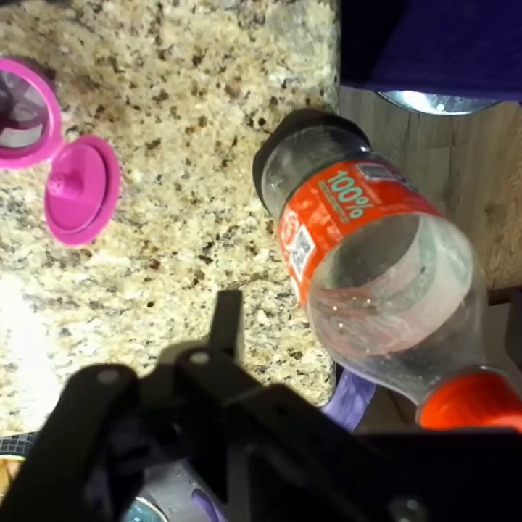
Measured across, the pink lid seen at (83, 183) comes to 0.03 meters.
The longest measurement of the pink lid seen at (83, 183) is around 0.05 meters.
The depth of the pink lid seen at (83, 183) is 0.25 meters.
